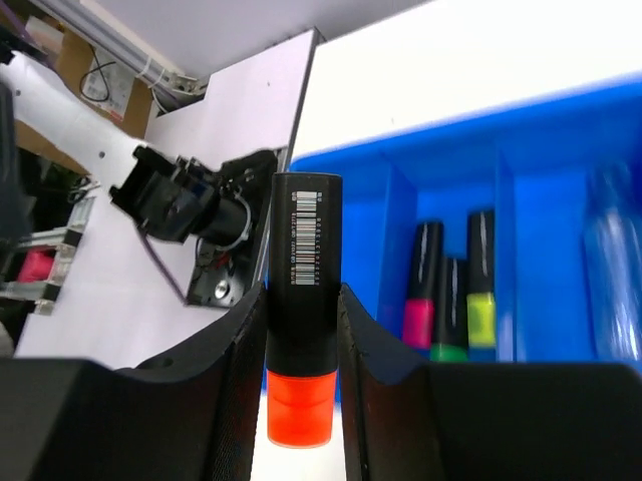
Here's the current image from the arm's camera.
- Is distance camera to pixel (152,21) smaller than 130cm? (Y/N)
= Y
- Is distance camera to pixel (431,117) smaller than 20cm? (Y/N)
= N
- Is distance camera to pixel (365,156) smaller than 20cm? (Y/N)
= N
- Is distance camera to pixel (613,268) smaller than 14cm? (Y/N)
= N
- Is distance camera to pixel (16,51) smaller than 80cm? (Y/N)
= Y
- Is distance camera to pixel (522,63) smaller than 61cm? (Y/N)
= Y
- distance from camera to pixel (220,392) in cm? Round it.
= 7
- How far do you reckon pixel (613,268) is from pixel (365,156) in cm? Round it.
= 18
